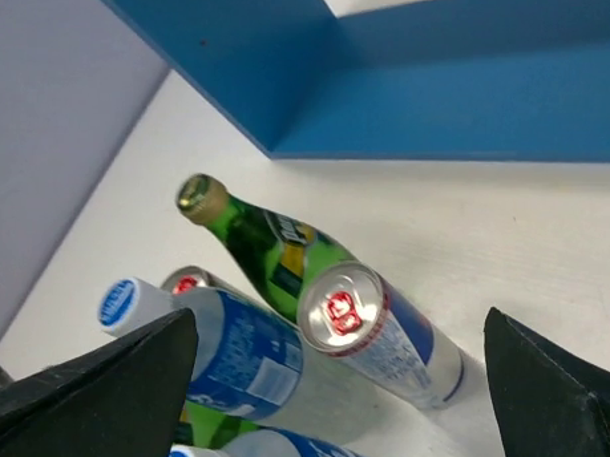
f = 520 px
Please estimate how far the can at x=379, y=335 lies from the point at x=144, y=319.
Between the can at x=379, y=335 and the point at x=144, y=319, the distance is 11.4 cm.
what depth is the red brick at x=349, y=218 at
I don't see the red brick anywhere in the frame.
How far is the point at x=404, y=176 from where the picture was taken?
The camera depth at the point at x=404, y=176 is 47.0 cm.
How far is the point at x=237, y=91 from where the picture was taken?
Seen from the camera, the point at x=237, y=91 lies at a depth of 54.6 cm.
